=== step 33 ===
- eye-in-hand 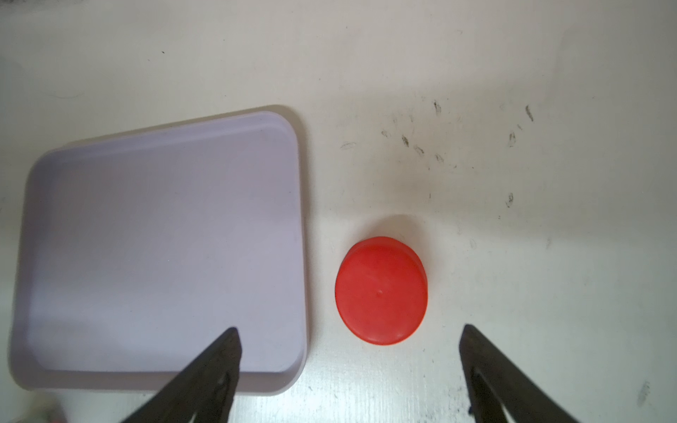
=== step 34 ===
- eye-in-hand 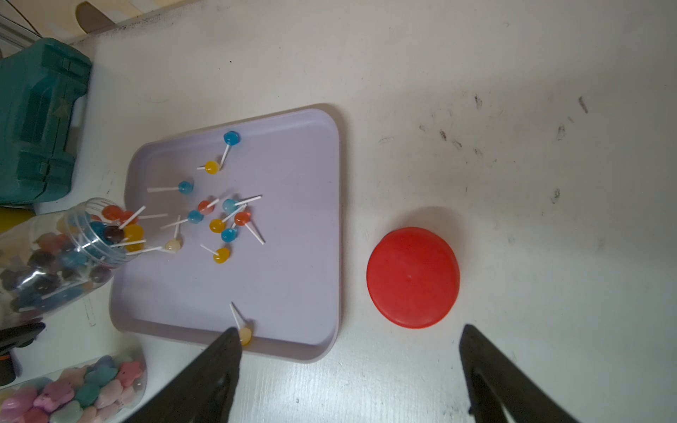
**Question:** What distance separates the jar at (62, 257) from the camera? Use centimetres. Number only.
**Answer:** 21.5

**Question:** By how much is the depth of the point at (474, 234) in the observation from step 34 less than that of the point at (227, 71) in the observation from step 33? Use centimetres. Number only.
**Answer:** 5.8

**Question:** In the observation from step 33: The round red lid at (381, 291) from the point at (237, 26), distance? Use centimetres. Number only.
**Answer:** 28.6

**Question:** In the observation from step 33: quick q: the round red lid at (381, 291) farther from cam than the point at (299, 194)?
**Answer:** No.

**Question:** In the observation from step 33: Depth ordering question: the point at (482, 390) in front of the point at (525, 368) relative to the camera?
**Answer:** Yes.

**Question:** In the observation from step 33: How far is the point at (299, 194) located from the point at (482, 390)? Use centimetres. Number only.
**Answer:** 17.1

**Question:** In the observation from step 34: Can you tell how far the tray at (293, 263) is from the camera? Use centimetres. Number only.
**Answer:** 23.3

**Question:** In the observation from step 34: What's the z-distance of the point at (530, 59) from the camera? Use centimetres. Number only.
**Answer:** 19.3

